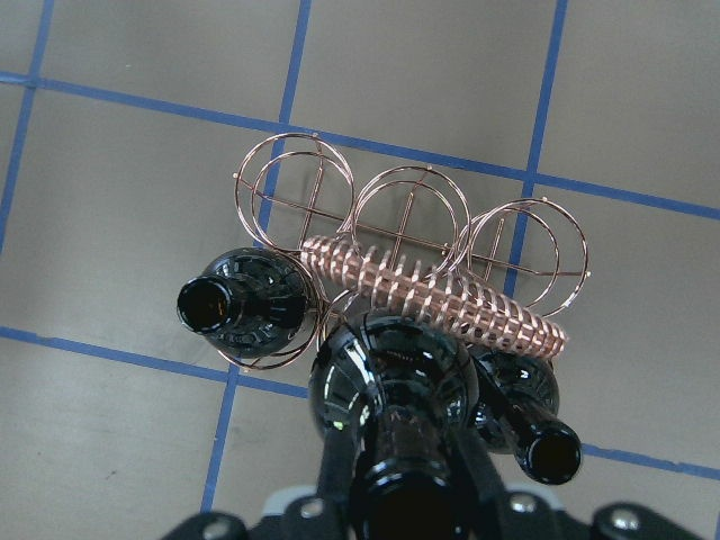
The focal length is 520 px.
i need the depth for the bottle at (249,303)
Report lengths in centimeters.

Looks like 26.9 centimetres.

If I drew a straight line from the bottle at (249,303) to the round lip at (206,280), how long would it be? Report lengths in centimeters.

The distance is about 3.9 centimetres.

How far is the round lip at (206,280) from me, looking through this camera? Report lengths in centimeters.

23.3 centimetres from the camera.

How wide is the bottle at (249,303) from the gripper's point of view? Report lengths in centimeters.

It measures about 7.0 centimetres.

